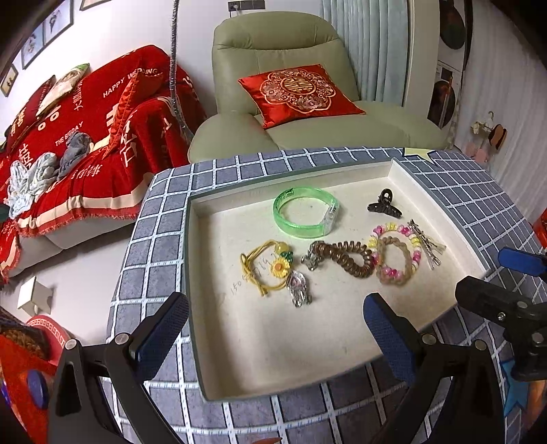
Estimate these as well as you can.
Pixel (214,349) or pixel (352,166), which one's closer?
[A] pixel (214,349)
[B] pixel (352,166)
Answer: A
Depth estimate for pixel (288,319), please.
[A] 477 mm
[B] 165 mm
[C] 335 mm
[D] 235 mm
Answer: B
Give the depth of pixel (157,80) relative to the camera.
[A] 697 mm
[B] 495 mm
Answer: A
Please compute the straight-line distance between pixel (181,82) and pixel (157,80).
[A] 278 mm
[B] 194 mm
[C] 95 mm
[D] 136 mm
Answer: A
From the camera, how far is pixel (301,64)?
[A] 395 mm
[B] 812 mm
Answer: B
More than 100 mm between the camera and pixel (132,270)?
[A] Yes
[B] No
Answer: A
